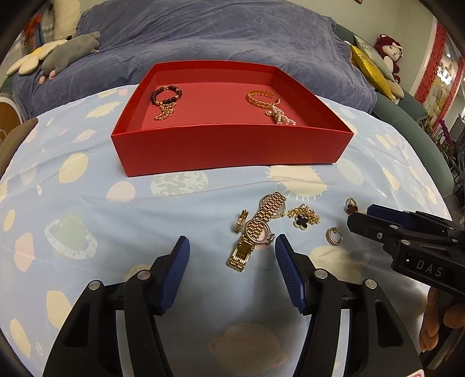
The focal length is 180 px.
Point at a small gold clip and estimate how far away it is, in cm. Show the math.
Location: (241, 220)
Edges: (235, 232), (246, 210)
Span in the image = sqrt((246 - 235)^2 + (232 - 210)^2) = 25 px
Real span ≈ 1.9 cm
Distance from the camera = focal length * real span / span in the image = 180 * 1.9 / 25 = 13.7 cm
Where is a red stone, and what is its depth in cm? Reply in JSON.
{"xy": [351, 205], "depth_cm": 16.2}
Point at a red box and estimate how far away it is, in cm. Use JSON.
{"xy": [227, 144], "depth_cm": 14.7}
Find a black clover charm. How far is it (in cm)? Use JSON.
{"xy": [304, 217], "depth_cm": 15.0}
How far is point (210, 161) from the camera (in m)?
0.16
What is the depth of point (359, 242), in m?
0.14
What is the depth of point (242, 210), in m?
0.15
